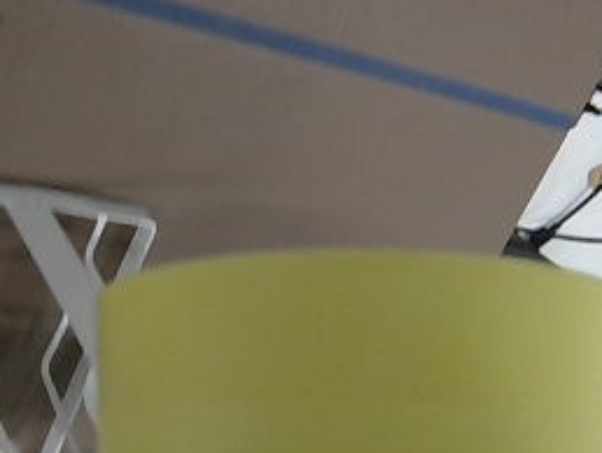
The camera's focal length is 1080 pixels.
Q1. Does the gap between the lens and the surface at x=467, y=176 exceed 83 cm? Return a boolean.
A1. false

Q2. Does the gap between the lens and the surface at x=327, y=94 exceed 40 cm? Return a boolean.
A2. true

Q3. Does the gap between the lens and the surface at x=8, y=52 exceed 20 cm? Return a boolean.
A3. true

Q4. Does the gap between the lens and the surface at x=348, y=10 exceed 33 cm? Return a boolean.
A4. true

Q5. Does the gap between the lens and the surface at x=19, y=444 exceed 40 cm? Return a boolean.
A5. true

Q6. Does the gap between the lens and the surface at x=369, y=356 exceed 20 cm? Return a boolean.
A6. false

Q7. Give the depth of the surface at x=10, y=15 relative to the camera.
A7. 42.5 cm

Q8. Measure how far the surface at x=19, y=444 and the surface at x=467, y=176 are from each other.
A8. 28.1 cm

